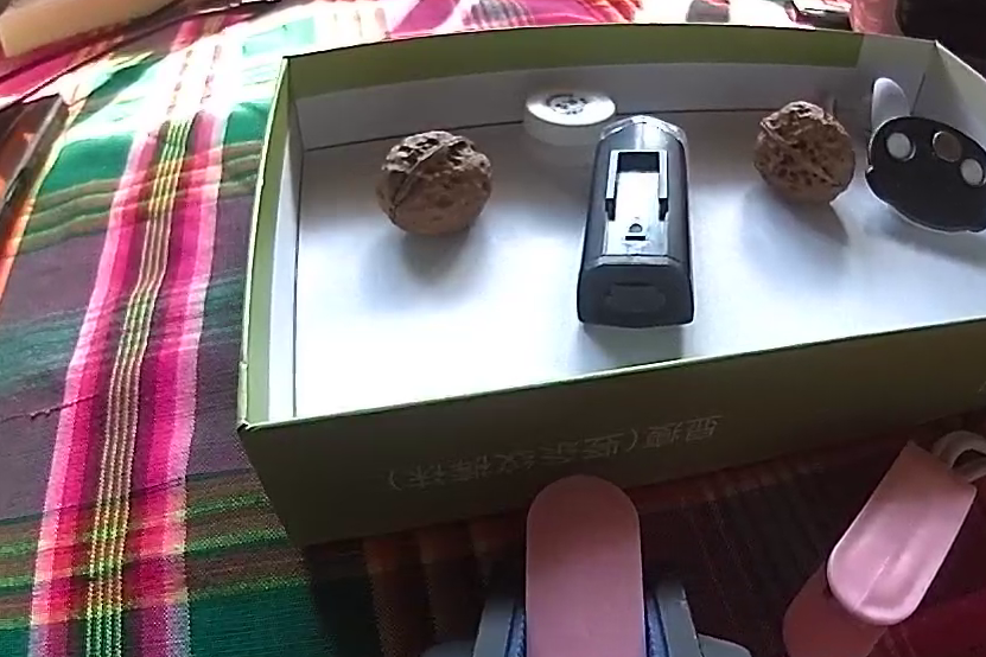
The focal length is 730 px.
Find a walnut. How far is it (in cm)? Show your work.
Location: (436, 182)
Edges: (378, 173), (490, 192)
Size in the image = √((490 - 378)² + (192 - 173)²) = 114 px
Real size ≈ 2.9 cm
Depth = focal length × real size / size in the image = 730 × 2.9 / 114 = 18.6 cm
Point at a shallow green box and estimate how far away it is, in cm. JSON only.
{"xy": [468, 396], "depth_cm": 10.8}
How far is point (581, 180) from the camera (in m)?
0.208
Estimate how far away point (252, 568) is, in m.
0.127
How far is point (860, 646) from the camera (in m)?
0.112
